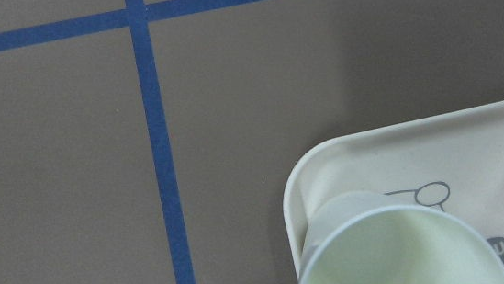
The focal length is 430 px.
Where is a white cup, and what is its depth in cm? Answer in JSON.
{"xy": [394, 251], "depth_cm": 22.5}
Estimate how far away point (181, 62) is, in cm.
23.1
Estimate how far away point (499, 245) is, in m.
0.227
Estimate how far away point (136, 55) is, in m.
0.231
